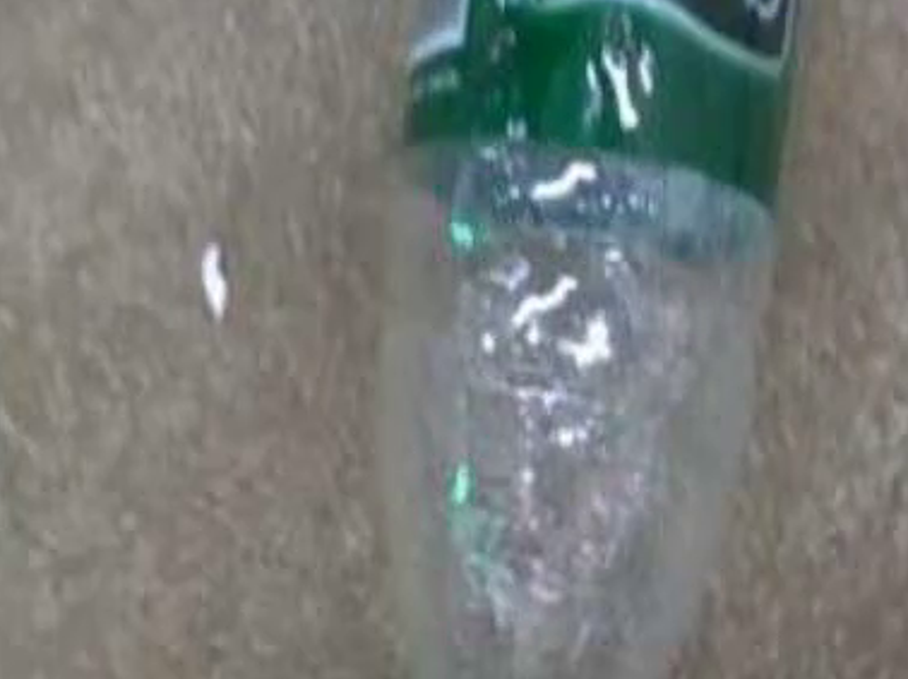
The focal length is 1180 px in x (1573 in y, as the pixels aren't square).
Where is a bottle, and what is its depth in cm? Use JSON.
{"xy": [582, 267], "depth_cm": 17.7}
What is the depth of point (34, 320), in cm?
23.0
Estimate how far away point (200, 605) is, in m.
0.220
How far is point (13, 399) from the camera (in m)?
0.228
